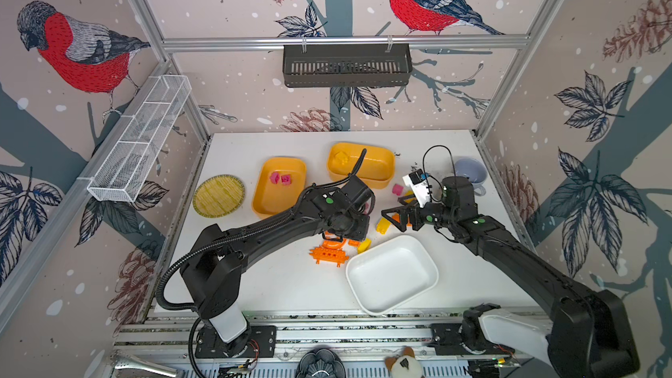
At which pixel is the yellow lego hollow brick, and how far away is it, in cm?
(341, 157), 113.3 cm
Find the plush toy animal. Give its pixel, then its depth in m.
(406, 369), 0.677 m
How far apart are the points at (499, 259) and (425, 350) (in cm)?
35.3
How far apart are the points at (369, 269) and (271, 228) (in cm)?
48.6
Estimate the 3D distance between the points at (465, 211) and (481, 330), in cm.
26.2
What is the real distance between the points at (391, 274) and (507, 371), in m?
0.340
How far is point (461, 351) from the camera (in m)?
0.724
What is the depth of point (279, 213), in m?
0.533
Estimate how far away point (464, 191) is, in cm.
64.7
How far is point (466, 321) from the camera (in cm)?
66.8
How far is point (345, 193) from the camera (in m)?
0.642
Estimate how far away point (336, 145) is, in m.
1.158
